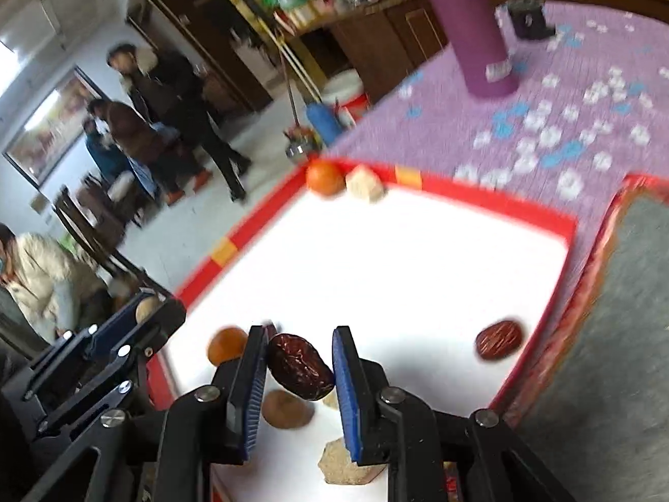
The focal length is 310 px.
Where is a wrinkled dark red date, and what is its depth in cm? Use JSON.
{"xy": [300, 373], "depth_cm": 10.6}
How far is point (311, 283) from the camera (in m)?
0.238
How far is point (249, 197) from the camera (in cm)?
218.6
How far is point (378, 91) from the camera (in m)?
1.536
